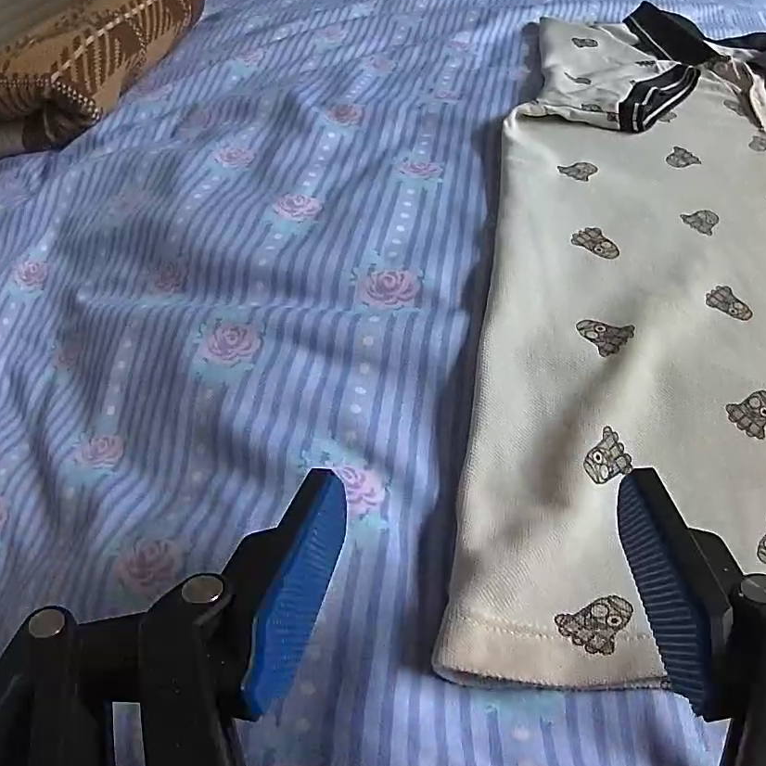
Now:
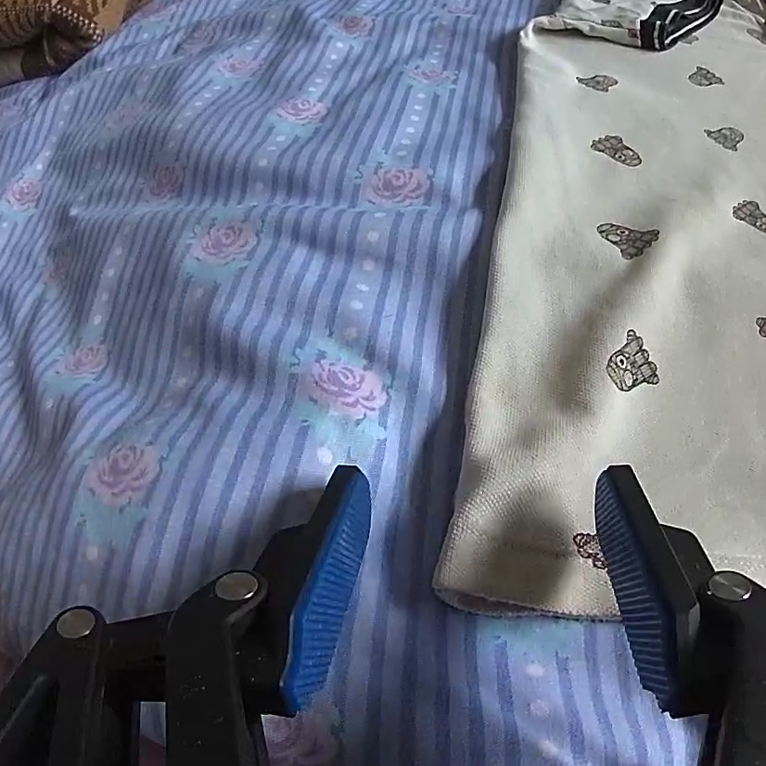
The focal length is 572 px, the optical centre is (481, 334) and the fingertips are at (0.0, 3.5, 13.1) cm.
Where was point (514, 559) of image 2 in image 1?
[502, 639]
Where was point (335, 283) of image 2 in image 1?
[335, 386]
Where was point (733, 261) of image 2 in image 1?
[705, 351]
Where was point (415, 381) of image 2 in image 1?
[411, 480]
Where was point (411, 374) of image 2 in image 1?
[407, 473]
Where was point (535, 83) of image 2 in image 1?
[518, 177]
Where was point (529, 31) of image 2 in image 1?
[512, 119]
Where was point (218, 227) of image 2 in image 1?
[223, 328]
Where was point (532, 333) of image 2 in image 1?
[516, 432]
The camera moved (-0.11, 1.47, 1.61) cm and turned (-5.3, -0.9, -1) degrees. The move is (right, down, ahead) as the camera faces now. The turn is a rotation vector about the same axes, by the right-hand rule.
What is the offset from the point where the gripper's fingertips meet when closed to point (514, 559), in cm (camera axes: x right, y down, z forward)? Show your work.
Same point in image 1: (502, 639)
Lens distortion: too large to triangulate
Estimated depth ≈ 11.7 cm
Right of the camera ≈ 0.7 cm
Down from the camera ≈ 4.9 cm
Offset = (right, down, depth) - fingertips = (0.7, 4.9, 11.7) - (0.0, 3.5, 13.1) = (0.7, 1.4, -1.4) cm
Would the fingertips close on that exact spot? yes
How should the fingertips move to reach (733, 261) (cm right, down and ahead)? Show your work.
Same point in image 1: (705, 351)
Lens distortion: too large to triangulate
Estimated depth ≈ 19.0 cm
Right of the camera ≈ 9.0 cm
Down from the camera ≈ -2.6 cm
Offset = (right, down, depth) - fingertips = (9.0, -2.6, 19.0) - (0.0, 3.5, 13.1) = (9.0, -6.1, 5.9) cm
Would the fingertips close on that exact spot? no
